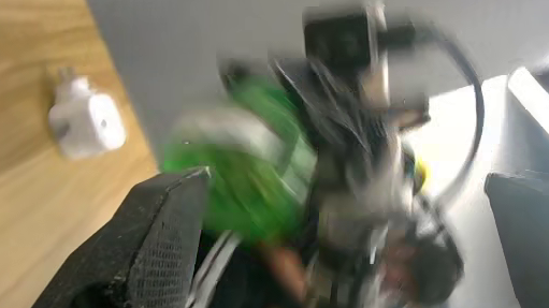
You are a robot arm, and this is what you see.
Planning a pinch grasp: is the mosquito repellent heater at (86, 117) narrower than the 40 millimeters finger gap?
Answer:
No
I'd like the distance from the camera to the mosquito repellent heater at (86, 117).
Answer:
I'd say 37.3 centimeters.
